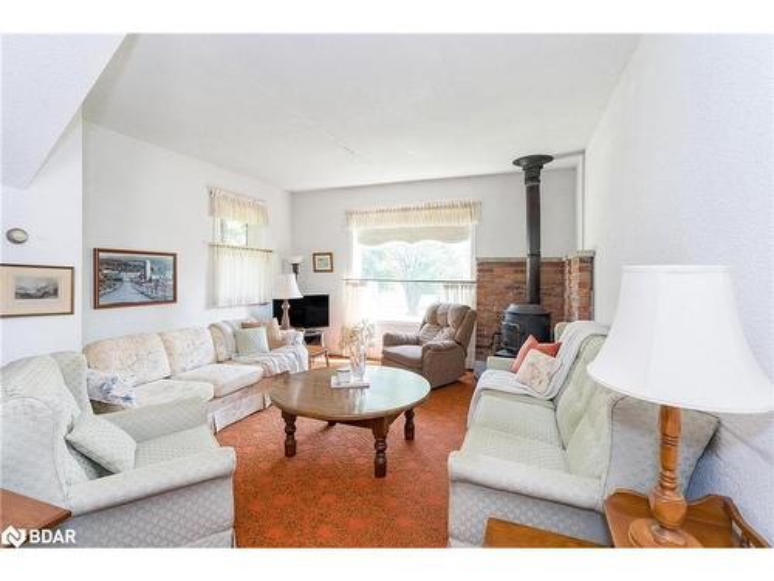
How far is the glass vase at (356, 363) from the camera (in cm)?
289.8
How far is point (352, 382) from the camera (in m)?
2.77
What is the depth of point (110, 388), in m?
2.10
